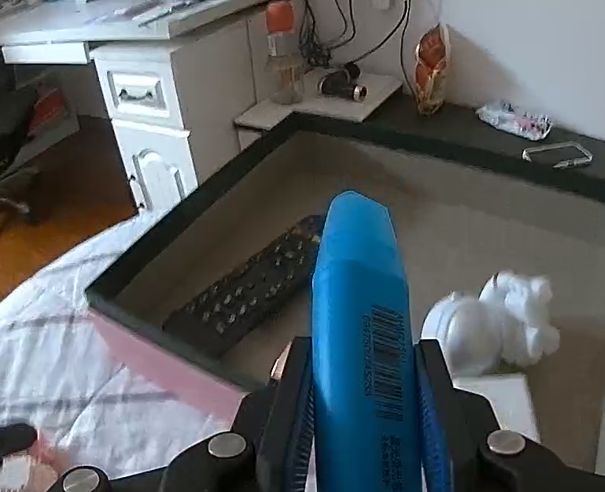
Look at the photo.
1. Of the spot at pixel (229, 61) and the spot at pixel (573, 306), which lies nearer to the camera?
spot at pixel (573, 306)
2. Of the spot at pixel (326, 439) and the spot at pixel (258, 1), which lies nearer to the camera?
spot at pixel (326, 439)
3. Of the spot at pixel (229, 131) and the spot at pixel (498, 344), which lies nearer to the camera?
spot at pixel (498, 344)
